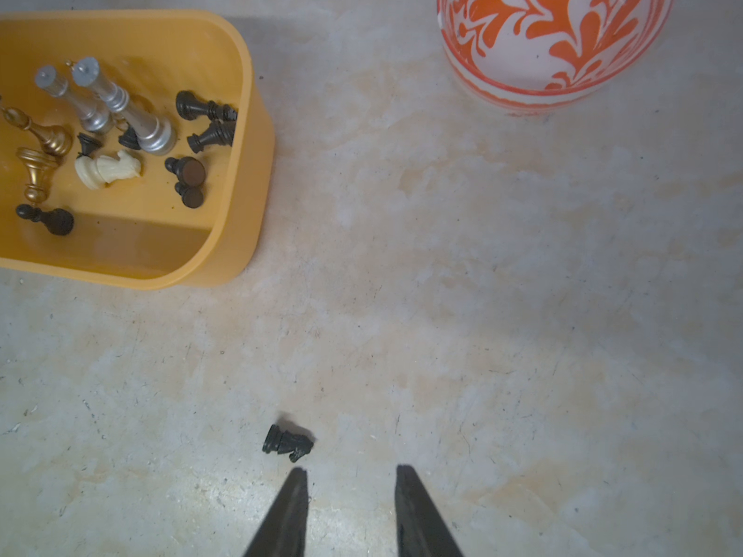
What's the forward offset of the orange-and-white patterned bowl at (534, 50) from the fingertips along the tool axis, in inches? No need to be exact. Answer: 8in
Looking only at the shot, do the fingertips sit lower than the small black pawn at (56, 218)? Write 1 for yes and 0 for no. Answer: 1
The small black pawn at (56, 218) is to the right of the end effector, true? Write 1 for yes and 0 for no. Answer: 0
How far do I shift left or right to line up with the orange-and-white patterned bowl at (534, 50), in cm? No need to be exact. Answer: Right: 12cm
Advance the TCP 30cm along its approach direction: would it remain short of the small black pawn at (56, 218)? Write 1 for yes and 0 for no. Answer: 0
